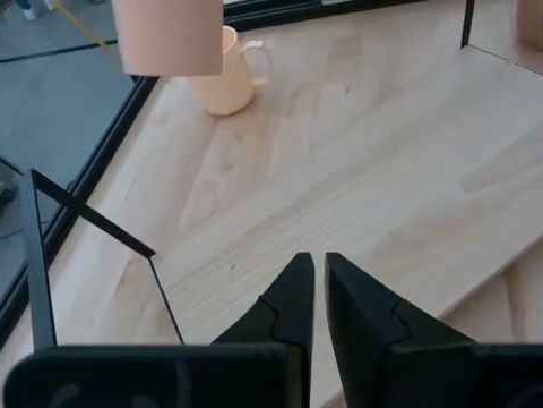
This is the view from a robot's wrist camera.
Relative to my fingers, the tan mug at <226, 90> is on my left.
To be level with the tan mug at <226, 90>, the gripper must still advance 404 millimeters.
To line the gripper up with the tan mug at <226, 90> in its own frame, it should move 89 millimeters to the left and 36 millimeters up.
